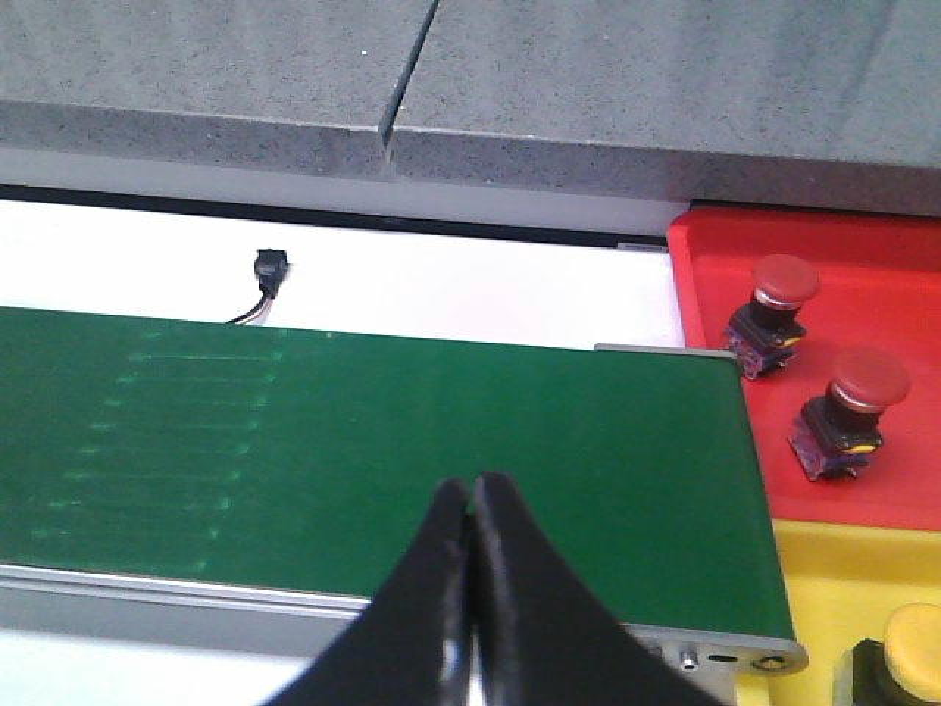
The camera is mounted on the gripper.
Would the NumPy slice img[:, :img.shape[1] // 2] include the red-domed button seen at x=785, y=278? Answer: no
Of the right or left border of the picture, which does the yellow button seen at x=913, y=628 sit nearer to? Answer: right
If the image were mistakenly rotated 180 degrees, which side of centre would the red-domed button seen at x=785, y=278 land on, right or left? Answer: left
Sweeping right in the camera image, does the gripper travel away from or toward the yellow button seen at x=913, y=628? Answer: toward
